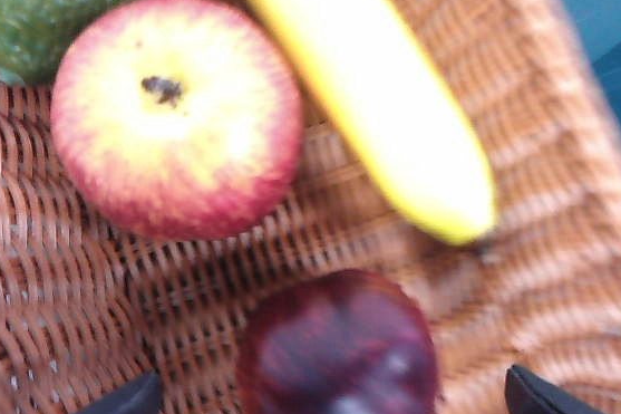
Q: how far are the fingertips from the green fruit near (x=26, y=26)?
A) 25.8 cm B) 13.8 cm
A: B
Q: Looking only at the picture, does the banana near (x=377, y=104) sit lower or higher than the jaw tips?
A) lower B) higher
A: B
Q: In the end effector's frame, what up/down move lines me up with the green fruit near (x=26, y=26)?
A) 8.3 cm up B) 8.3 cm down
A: A
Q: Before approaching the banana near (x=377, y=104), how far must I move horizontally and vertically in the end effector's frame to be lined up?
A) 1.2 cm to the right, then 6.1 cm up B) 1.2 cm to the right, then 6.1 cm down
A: A
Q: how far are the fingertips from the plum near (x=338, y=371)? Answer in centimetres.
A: 0.3 cm
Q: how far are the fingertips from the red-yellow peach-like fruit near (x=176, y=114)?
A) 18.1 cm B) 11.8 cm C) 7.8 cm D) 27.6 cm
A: C
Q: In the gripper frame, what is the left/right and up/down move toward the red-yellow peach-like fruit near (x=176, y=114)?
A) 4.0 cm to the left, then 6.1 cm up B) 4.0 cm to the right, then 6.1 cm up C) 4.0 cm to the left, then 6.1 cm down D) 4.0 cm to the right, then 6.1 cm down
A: A
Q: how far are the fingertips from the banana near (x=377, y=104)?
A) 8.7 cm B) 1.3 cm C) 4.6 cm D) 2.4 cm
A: A
